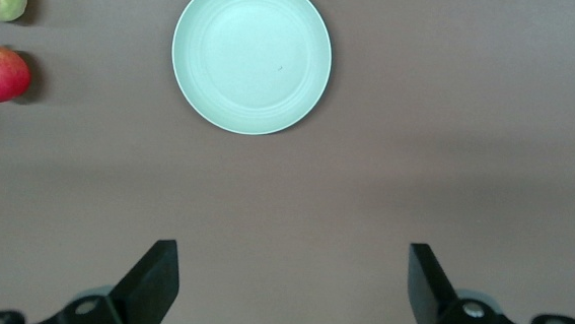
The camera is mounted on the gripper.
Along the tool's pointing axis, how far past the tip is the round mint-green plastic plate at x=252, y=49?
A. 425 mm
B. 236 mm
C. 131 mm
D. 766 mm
A
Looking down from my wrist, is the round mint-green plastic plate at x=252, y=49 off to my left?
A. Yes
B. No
A
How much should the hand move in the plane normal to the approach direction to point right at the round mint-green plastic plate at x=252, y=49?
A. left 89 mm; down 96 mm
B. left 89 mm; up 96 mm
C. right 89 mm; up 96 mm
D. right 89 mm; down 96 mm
B
